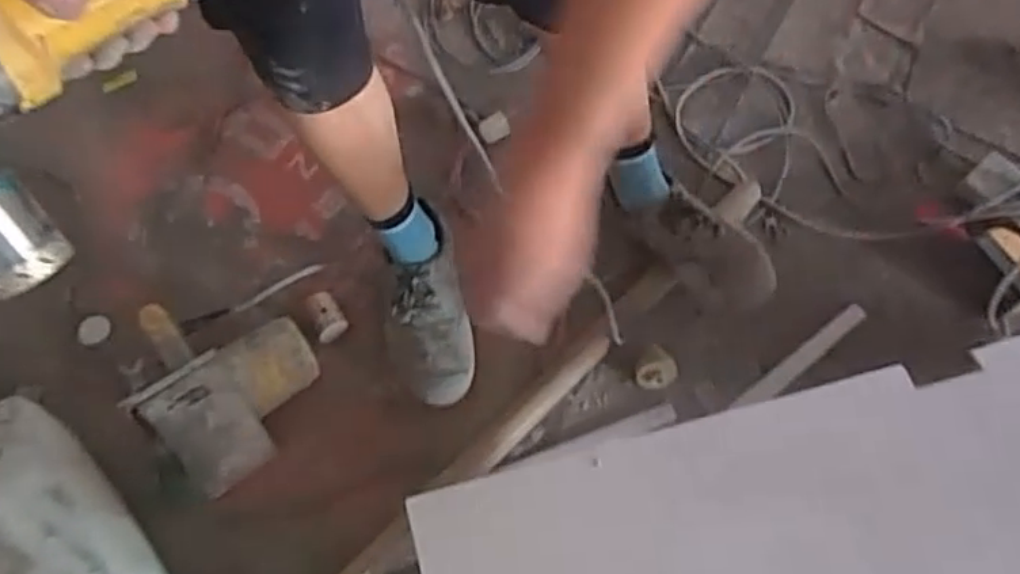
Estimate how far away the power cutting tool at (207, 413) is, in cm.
95.3
